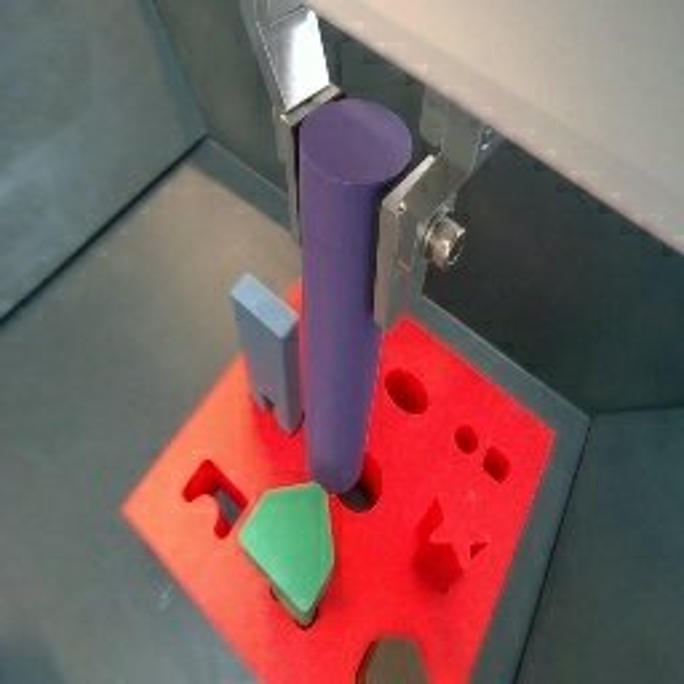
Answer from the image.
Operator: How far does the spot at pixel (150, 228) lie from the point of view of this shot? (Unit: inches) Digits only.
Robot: 18.1
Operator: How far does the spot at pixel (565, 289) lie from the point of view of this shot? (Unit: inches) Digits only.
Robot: 13.8
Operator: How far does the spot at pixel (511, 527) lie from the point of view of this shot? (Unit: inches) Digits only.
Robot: 11.5
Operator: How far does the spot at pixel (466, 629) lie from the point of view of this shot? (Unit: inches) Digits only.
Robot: 10.4
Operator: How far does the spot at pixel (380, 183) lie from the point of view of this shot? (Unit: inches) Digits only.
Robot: 4.4
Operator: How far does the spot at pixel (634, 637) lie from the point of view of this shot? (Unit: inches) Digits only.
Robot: 10.4
